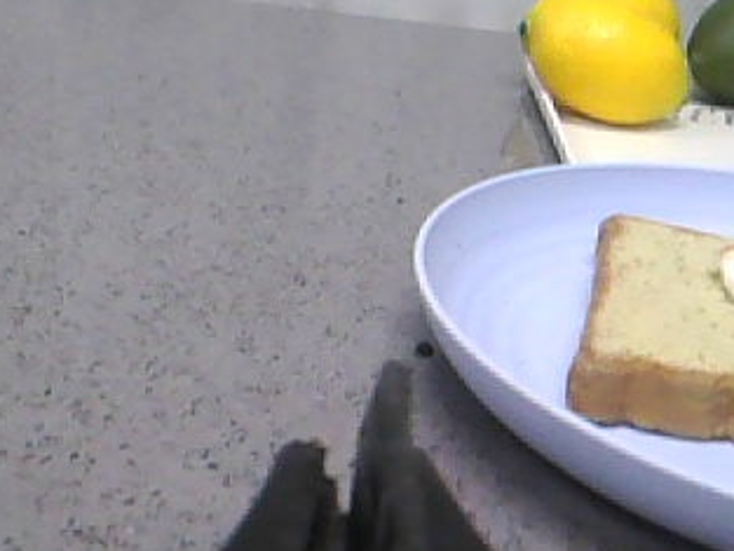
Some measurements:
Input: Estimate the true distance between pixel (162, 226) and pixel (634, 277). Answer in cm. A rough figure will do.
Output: 17cm.
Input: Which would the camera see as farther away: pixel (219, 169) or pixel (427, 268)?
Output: Pixel (219, 169).
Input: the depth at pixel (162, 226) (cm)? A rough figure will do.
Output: 41cm.
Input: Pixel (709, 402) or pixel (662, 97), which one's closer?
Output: Pixel (709, 402).
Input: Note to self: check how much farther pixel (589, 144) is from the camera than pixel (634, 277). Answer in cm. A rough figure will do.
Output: 20cm.
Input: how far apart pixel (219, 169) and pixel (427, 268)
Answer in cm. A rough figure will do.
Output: 16cm.
